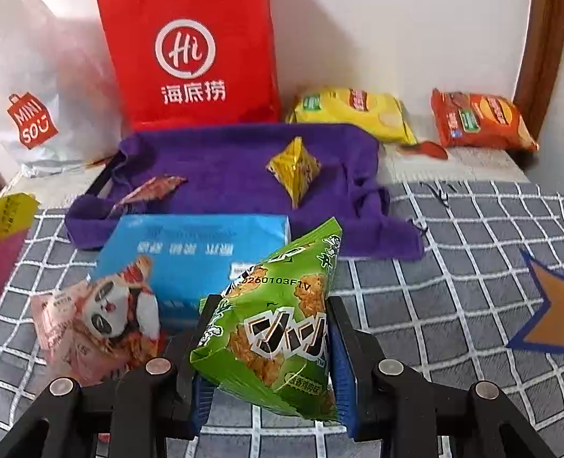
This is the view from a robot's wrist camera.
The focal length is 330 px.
- the green snack bag at pixel (279, 327) depth: 8.8cm
- the purple towel at pixel (236, 167) camera distance: 41.6cm
- 3D distance between the white plastic shopping bag at pixel (24, 88) and the green snack bag at pixel (279, 327): 50.7cm
- more distant of the spot at pixel (466, 43) / the small reddish wrapper at pixel (151, 192): The spot at pixel (466, 43)
